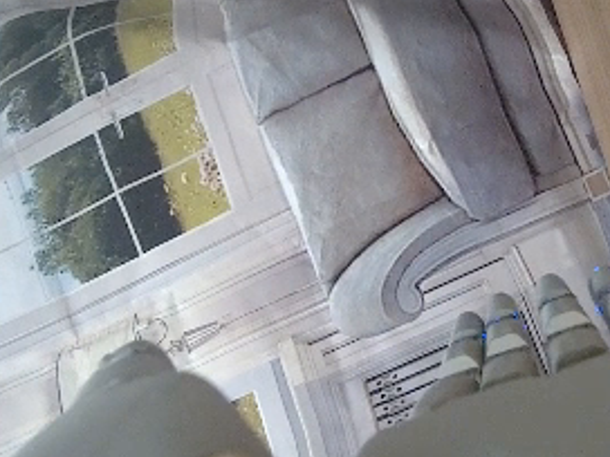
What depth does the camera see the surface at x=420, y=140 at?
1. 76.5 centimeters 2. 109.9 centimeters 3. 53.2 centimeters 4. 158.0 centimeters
3
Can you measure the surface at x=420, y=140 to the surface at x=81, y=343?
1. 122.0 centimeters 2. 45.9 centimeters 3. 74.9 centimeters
2
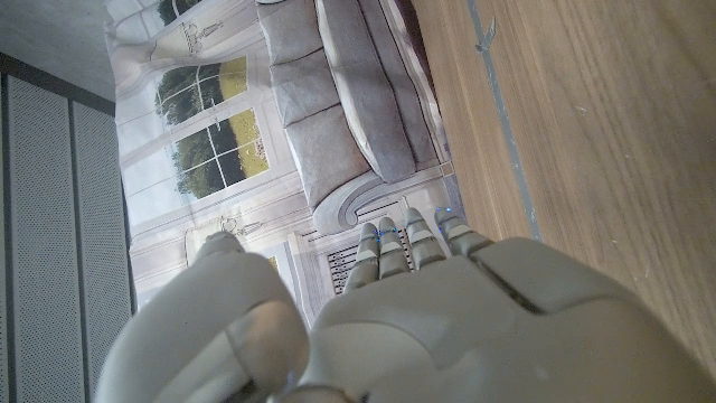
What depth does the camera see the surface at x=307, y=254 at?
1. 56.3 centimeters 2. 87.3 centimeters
1
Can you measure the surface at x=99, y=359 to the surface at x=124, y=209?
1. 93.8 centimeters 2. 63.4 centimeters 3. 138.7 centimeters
2
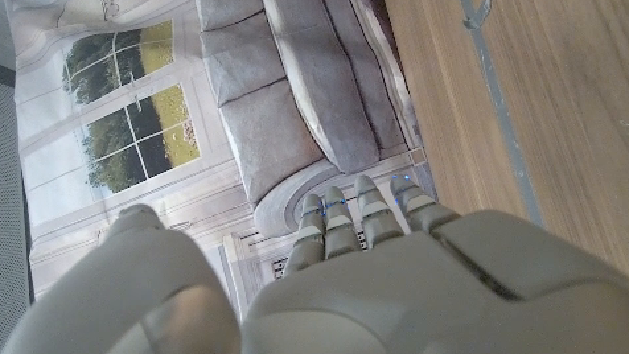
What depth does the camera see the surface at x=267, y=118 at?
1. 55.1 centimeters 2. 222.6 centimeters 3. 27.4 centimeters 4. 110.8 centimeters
1
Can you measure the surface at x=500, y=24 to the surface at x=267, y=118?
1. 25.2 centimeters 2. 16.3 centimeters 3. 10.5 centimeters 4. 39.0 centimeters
4
